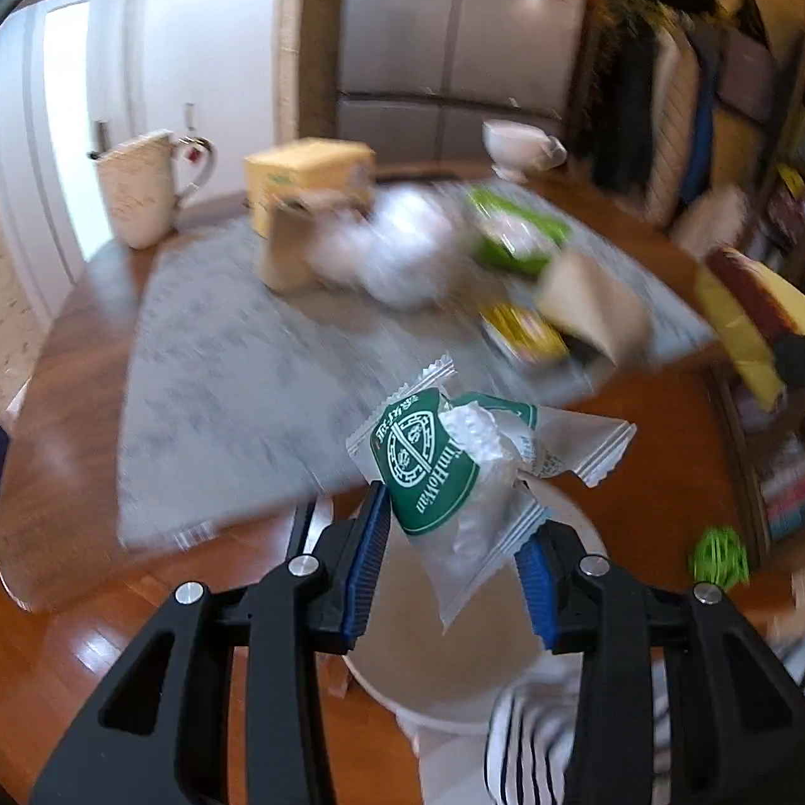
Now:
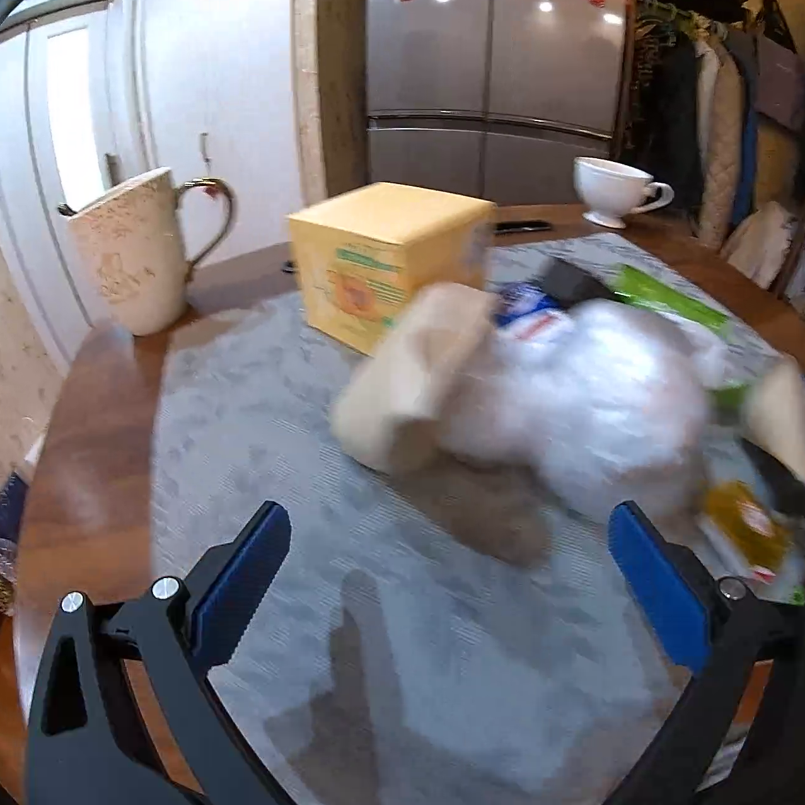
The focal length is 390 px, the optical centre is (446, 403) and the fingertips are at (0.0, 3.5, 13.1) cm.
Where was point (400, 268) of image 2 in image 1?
[301, 184]
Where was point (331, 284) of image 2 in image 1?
[265, 198]
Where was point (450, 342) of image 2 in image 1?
[307, 206]
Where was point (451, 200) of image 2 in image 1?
[344, 149]
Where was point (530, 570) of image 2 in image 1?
[348, 336]
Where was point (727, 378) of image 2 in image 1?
[536, 254]
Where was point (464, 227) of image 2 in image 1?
[349, 161]
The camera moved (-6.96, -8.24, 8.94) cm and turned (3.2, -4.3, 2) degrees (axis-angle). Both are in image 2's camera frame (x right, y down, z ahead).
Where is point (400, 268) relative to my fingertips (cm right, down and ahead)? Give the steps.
Same point in image 1: (301, 184)
Lens distortion: too large to triangulate
Depth ≈ 15.4 cm
Right of the camera ≈ -1.9 cm
Down from the camera ≈ -5.6 cm
Offset = (right, down, depth) - fingertips = (-1.9, -5.6, 15.4) - (0.0, 3.5, 13.1) = (-1.9, -9.1, 2.3) cm
Between the fingers? no
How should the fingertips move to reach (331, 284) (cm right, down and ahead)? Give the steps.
Same point in image 1: (265, 198)
Lens distortion: too large to triangulate
Depth ≈ 18.8 cm
Right of the camera ≈ -5.9 cm
Down from the camera ≈ -6.1 cm
Offset = (right, down, depth) - fingertips = (-5.9, -6.1, 18.8) - (0.0, 3.5, 13.1) = (-5.9, -9.6, 5.7) cm
Between the fingers? no
